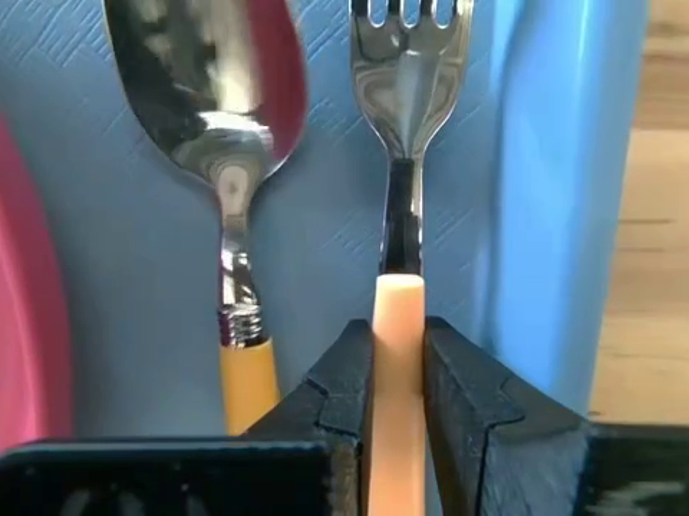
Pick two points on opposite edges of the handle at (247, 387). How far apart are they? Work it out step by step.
True size ≈ 1.3 cm
Opposite edges: (223, 391), (277, 384)
Apparent size = √((277 − 223)² + (391 − 384)²) = 54 px
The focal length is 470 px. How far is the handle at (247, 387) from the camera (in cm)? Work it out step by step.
Distance from the camera = focal length × true size / apparent size = 470 × 1.3 / 54 = 11.3 cm
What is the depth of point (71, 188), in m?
0.119
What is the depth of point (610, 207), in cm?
8.6
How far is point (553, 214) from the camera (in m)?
0.091
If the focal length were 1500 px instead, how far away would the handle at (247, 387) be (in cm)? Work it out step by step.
Distance from the camera = focal length × true size / apparent size = 1500 × 1.3 / 54 = 36.1 cm
